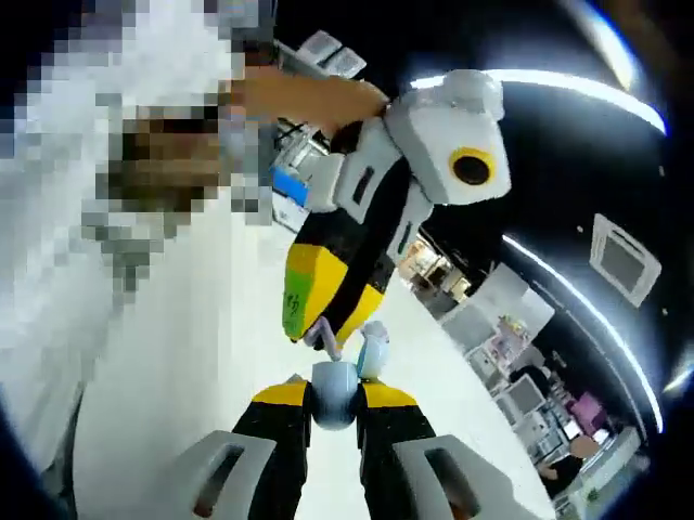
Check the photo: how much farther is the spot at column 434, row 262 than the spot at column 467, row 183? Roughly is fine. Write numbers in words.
Two hundred four inches
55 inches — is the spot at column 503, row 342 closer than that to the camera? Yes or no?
No
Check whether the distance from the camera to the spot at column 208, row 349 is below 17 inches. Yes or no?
Yes
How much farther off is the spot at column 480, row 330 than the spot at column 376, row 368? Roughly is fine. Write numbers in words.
Forty-nine inches
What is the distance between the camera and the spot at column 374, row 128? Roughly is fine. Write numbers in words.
Four inches
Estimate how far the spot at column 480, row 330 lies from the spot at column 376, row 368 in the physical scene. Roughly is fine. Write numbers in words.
Sixty-four inches
